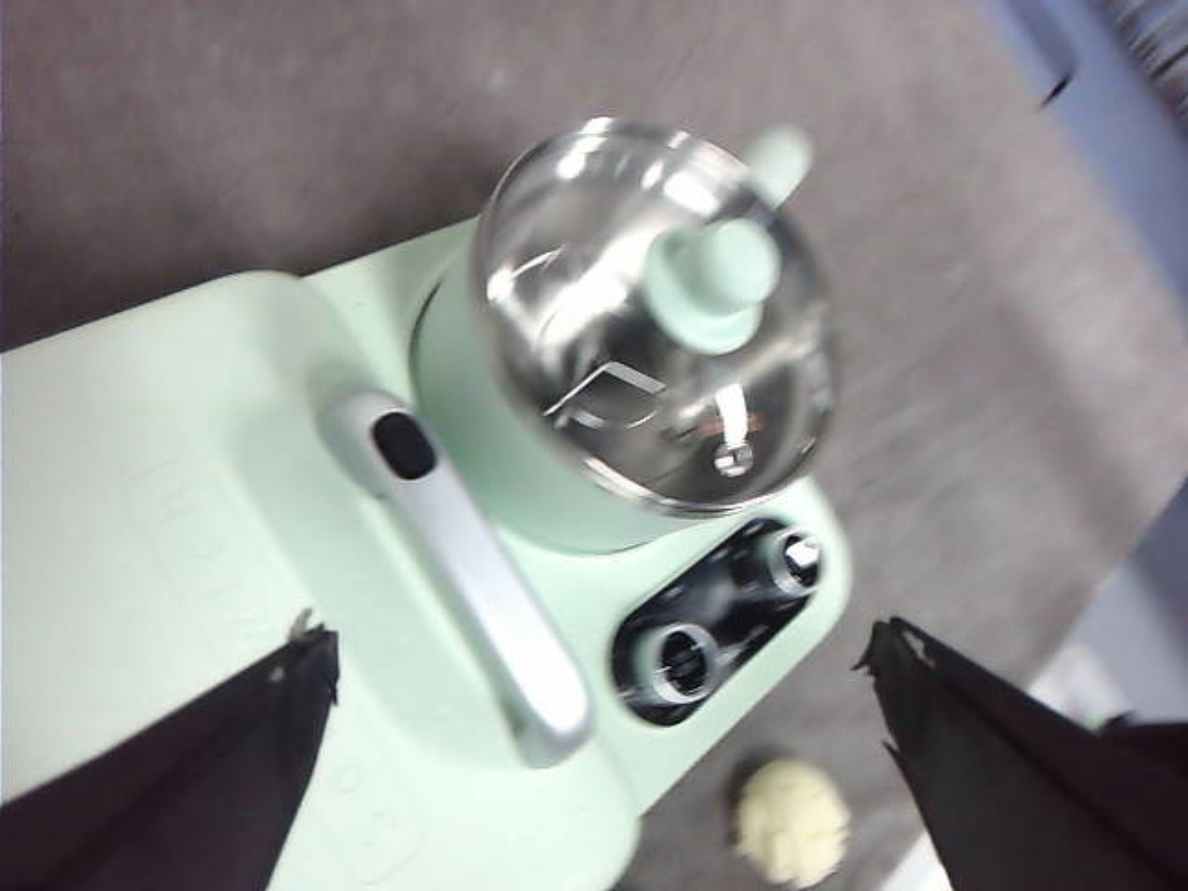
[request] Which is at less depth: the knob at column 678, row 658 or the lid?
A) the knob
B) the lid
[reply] B)
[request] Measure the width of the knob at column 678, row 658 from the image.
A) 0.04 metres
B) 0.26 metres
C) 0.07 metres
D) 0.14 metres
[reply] A)
